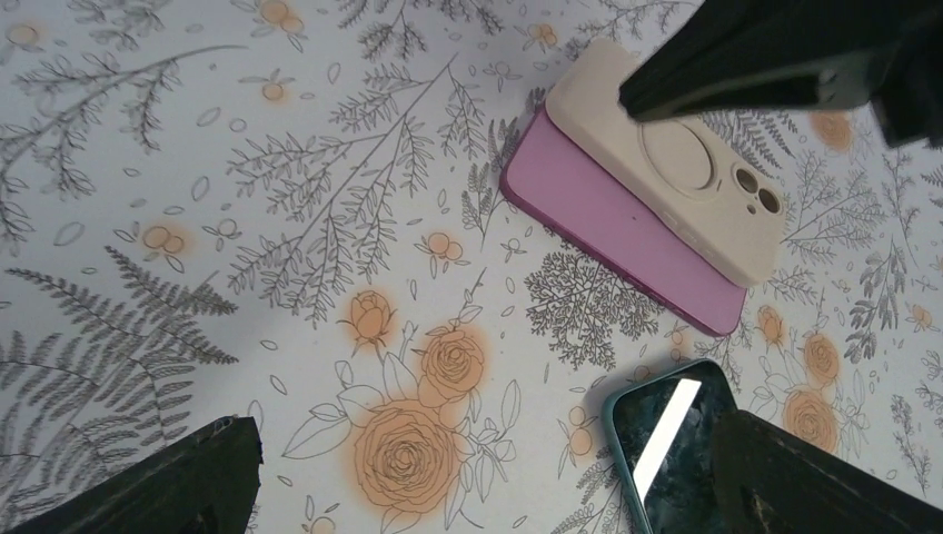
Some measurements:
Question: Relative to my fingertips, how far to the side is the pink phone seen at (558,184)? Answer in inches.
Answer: 1.5 in to the right

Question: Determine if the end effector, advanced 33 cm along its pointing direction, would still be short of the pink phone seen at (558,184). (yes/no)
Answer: no

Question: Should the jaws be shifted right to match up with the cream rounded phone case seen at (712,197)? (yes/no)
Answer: yes

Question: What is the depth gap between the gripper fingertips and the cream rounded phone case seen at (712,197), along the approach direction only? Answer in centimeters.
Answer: ~17.7 cm

